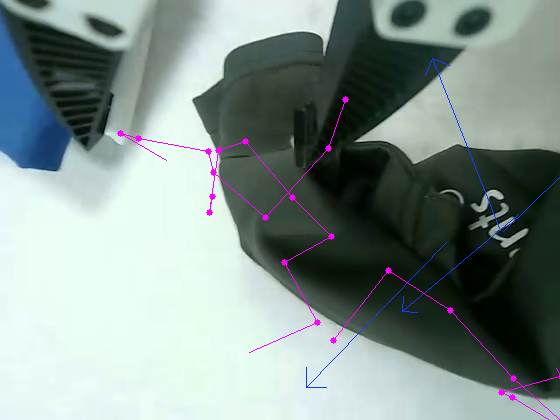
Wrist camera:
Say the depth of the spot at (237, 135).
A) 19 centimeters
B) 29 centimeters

A

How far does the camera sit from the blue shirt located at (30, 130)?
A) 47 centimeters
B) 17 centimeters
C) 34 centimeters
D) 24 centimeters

B

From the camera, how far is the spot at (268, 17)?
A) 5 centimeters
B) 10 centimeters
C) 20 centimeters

C

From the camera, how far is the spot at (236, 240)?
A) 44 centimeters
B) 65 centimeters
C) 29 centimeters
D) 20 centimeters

D

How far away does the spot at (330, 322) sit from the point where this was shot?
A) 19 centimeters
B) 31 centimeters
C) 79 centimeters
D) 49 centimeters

A

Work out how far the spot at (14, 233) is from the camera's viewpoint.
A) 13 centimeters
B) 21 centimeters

B

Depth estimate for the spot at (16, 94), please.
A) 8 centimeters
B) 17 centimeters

B

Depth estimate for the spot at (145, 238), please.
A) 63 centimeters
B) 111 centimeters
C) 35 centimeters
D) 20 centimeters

D

